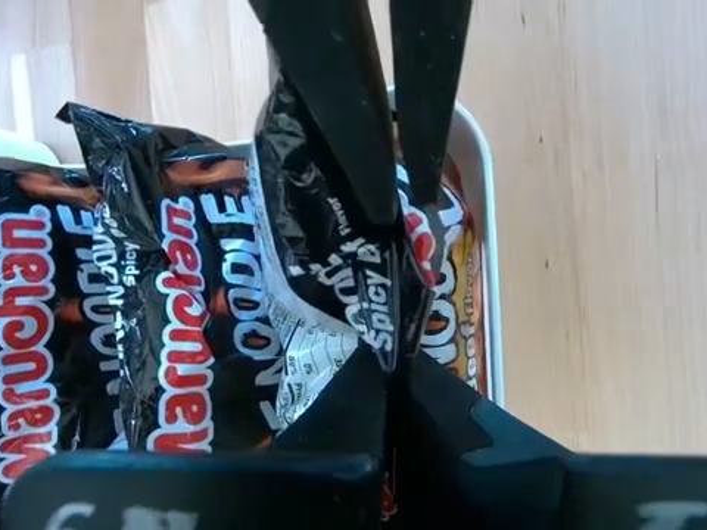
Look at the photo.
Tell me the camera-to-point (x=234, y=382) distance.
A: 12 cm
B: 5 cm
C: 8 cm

A

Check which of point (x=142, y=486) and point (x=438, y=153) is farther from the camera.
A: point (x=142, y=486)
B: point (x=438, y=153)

B

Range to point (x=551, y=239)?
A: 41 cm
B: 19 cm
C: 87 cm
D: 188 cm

B

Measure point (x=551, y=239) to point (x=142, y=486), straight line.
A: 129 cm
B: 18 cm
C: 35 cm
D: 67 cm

B

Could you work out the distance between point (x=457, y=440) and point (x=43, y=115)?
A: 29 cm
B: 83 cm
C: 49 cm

A

